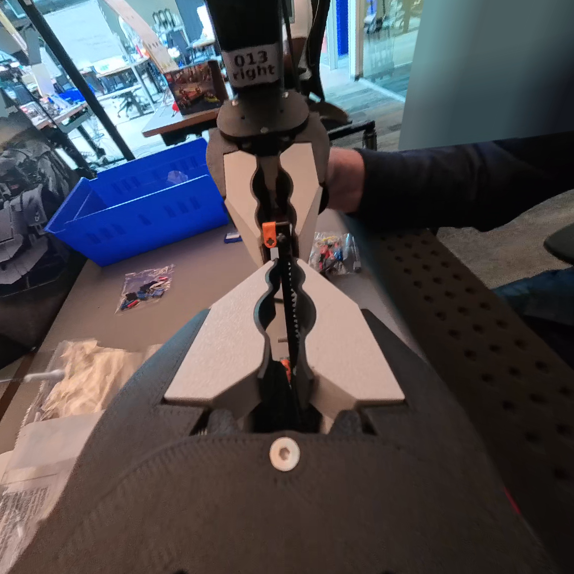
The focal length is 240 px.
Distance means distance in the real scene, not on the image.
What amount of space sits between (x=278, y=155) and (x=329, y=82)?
464.7cm

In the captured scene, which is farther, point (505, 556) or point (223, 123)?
point (223, 123)

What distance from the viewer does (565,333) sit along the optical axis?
1.031ft

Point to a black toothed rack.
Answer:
[290,298]

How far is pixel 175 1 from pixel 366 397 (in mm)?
6787

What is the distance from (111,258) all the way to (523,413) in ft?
1.967

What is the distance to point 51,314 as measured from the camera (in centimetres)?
40.1

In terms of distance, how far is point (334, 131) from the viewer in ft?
1.644

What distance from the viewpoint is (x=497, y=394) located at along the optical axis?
0.194 metres

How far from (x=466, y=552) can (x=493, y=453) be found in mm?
204

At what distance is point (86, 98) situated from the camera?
42.74 inches

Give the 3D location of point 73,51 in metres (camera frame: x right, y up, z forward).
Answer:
(-3.177, 3.492, 3.577)

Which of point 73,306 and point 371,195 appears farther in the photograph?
point 73,306

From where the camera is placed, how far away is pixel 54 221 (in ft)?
1.334

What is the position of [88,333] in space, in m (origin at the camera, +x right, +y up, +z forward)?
(-0.299, -0.070, 0.362)

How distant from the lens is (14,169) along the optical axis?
1.318 feet

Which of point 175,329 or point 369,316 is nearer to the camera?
point 369,316

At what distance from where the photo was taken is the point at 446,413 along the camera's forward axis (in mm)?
60
